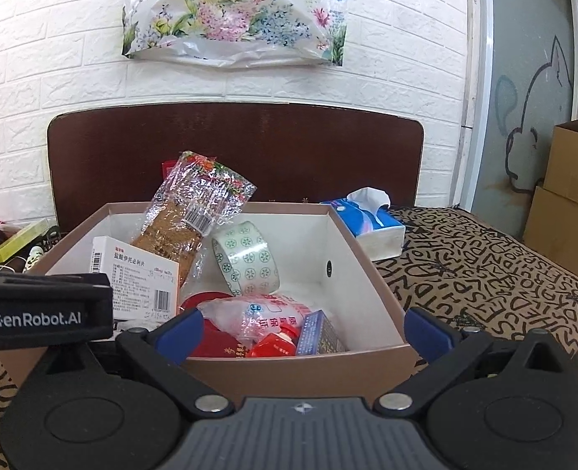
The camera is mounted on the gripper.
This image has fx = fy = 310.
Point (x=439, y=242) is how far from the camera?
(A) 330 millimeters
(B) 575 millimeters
B
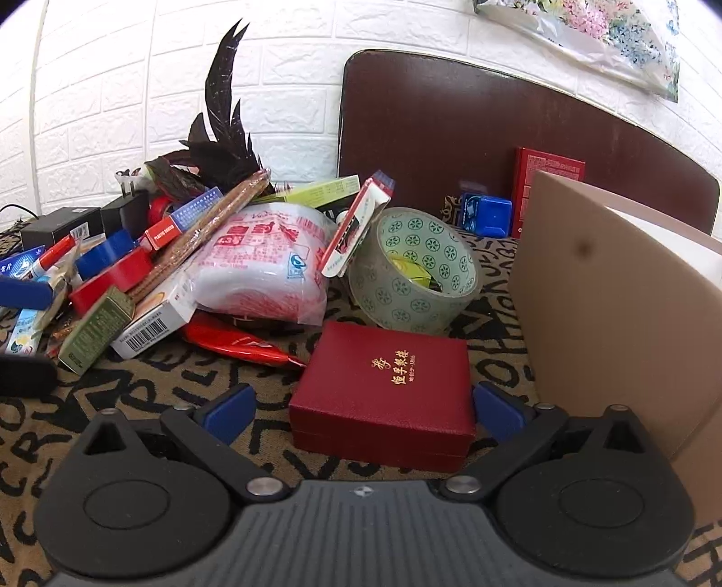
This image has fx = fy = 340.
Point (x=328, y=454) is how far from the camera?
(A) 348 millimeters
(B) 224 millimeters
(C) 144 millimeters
C
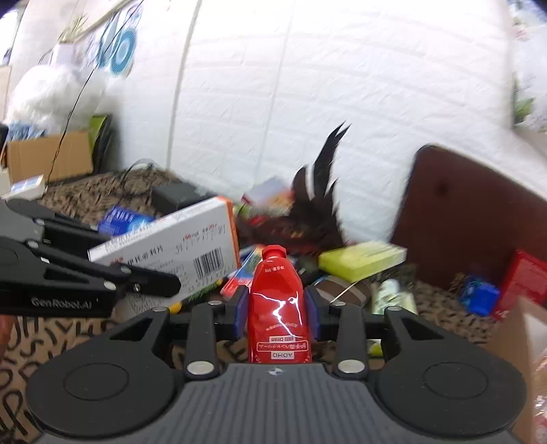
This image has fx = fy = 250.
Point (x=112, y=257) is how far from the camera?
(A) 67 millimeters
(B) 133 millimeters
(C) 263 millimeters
B
